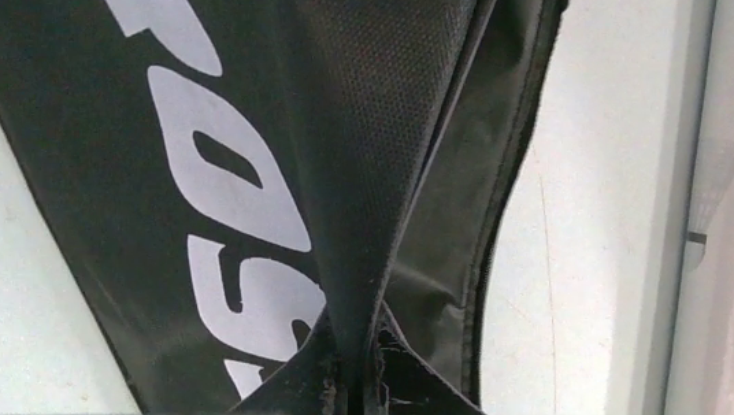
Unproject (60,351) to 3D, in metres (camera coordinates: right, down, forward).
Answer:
(-0.115, 0.054, 0.219)

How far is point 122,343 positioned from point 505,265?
0.20 metres

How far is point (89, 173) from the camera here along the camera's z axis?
0.21 meters

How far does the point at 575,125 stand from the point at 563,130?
0.033 ft

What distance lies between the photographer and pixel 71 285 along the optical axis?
8.61 inches

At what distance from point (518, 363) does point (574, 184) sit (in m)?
0.11

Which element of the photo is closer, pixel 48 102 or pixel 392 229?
pixel 392 229

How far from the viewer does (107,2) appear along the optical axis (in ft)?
0.68

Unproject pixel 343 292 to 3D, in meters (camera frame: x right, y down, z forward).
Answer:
(-0.004, 0.015, 0.104)

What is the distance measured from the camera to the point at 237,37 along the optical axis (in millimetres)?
214

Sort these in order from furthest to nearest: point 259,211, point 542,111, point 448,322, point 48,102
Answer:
point 542,111, point 448,322, point 259,211, point 48,102

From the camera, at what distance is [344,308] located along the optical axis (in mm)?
104

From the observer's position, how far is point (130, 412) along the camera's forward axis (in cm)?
23.2

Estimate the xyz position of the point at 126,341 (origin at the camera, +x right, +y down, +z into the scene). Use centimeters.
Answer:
(-9.3, 5.2, 22.5)

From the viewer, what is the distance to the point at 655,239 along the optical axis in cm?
37.5

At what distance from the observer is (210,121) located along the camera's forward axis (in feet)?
0.74

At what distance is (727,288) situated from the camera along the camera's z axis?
35.2 cm

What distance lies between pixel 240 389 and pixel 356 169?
0.570 feet

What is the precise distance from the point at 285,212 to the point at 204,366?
0.07 meters

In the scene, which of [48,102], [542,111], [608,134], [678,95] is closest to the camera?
[48,102]

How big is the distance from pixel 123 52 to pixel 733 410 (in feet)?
1.26

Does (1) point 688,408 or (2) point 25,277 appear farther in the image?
(1) point 688,408

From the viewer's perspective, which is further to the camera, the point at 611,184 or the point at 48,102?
the point at 611,184
